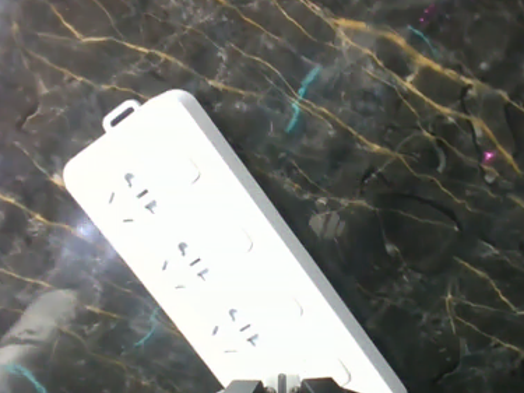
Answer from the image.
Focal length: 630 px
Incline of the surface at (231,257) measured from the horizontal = 3 deg
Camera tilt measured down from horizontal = 71 deg
